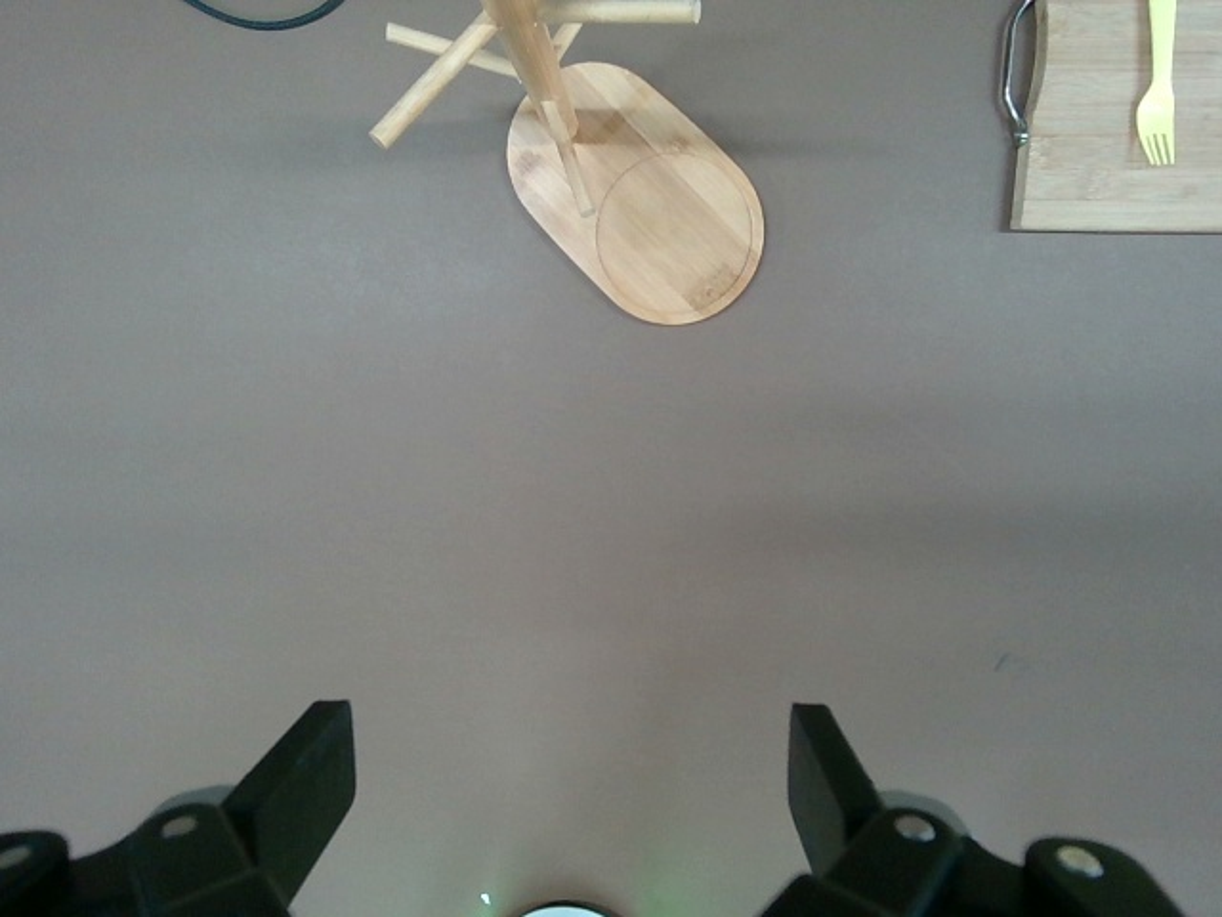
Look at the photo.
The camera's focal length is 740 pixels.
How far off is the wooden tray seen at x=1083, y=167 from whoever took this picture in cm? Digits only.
54.5
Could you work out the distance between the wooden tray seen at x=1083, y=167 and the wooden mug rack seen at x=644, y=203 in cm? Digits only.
32.7
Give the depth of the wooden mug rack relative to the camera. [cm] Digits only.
56.6
